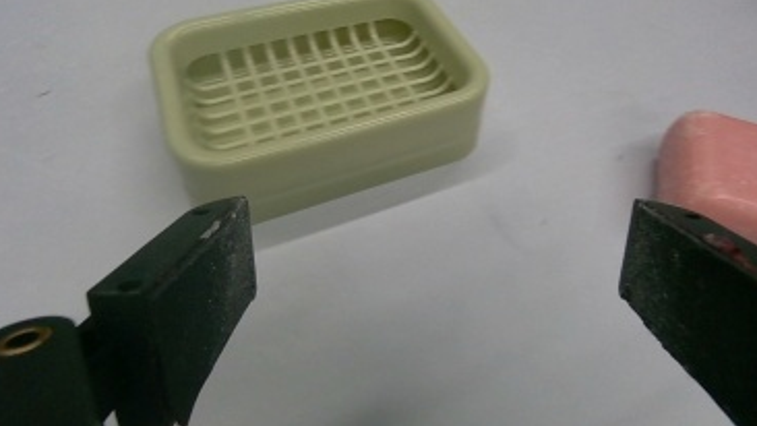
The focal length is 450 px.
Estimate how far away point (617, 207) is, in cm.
18.2
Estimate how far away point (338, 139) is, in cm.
15.3
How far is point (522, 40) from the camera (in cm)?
24.4
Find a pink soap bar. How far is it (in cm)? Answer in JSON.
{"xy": [747, 172], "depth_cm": 15.9}
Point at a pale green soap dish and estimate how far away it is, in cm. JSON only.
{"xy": [323, 89], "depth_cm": 18.6}
